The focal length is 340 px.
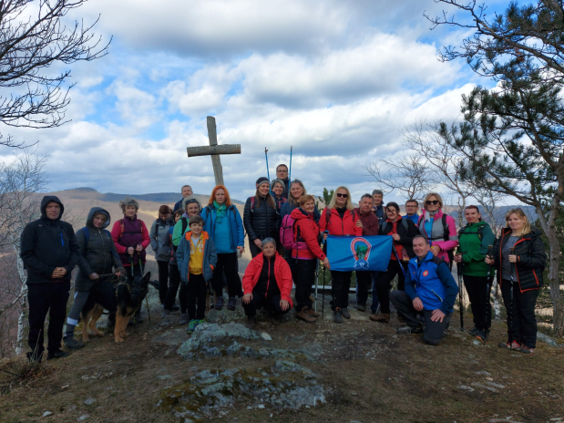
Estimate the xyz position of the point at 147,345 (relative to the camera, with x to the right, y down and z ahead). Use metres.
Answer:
(-2.12, 2.10, 5.44)

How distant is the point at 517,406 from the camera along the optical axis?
373cm

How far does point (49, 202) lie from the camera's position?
490 cm

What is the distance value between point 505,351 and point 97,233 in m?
6.76

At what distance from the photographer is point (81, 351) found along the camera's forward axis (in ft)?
17.4

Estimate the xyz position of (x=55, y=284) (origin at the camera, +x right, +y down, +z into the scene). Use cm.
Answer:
(-320, 103, 487)

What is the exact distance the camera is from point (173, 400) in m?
3.51

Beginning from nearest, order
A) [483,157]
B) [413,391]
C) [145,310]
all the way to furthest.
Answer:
[413,391]
[145,310]
[483,157]

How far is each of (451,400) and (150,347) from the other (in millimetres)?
4154

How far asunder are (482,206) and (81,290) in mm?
15722

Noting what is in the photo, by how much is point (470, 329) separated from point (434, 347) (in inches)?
64.3

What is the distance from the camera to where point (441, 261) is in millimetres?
5481

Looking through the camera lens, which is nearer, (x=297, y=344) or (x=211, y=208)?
(x=297, y=344)

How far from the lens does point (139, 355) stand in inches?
199

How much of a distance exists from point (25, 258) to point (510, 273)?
6884 mm

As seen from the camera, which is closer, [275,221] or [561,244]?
[275,221]

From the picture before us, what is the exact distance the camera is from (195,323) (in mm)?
5844

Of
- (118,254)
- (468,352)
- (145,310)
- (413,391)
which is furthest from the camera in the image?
(145,310)

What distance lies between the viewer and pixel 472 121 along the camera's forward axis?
11.7m

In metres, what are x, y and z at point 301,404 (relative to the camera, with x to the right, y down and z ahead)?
(0.20, 2.01, 3.60)

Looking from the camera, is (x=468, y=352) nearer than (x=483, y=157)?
Yes

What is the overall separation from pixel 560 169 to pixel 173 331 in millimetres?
11197

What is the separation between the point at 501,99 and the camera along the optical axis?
34.4 ft
